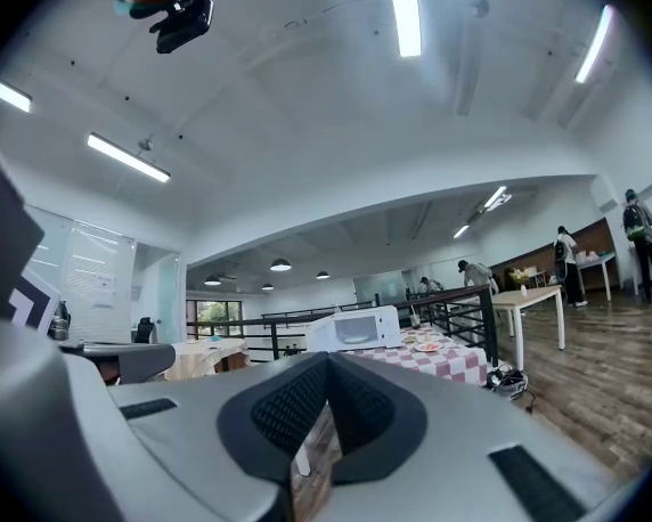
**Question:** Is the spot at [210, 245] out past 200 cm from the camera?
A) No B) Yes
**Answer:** B

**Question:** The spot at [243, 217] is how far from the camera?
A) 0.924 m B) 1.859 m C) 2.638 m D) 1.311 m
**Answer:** C

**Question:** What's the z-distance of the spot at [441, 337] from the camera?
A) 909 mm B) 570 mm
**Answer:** A

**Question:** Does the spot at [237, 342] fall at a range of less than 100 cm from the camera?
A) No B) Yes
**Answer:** A

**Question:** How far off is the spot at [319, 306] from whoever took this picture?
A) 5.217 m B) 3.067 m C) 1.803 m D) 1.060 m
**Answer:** A

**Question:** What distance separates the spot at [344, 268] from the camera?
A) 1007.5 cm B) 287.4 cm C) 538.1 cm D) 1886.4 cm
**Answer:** C

